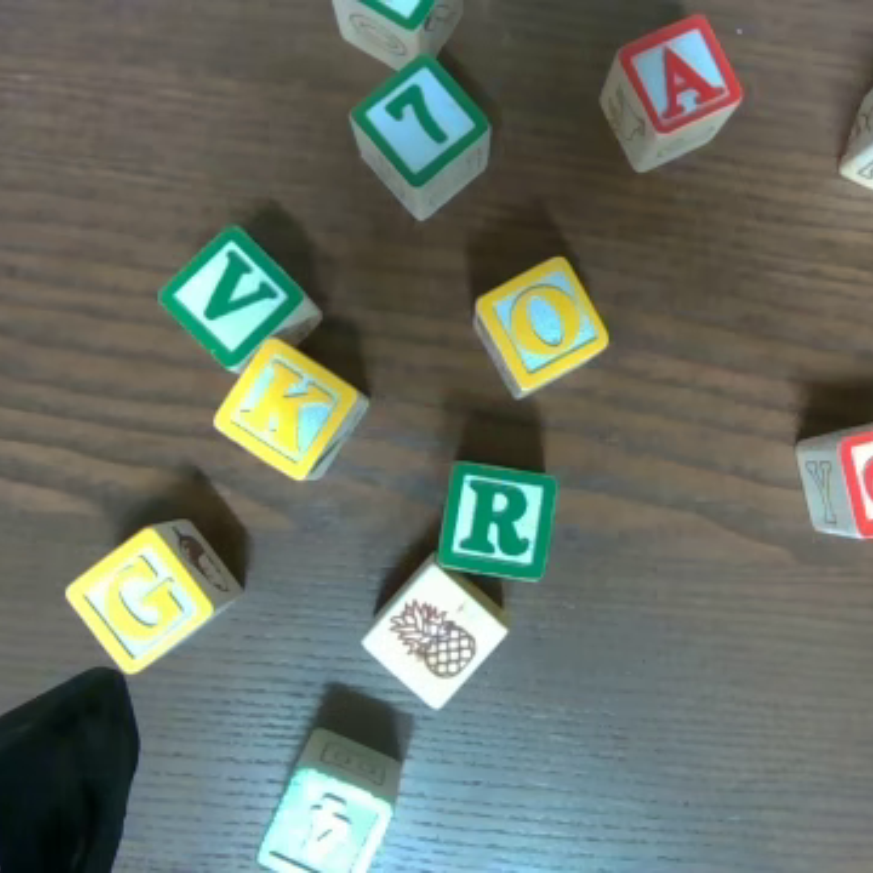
Operator: Relative to the gripper's current aim, how far over and up or down is the yellow-edged block seen at column 541, row 331, in centimeters? Digits only. Use signs: + is right and up.
Robot: +1, +0
Operator: Could you estimate how far the pineapple block seen at column 440, row 626 is from the fingertips of the gripper, in centimeters? Digits only.
Robot: 13
Operator: tool tip to the wooden block seen at column 158, row 585, distance please
In centimeters, please. Digits only.
Robot: 15
Operator: would 30 cm of forward travel leave the gripper short of the yellow-edged block seen at column 541, row 331
Answer yes or no.
Robot: No.
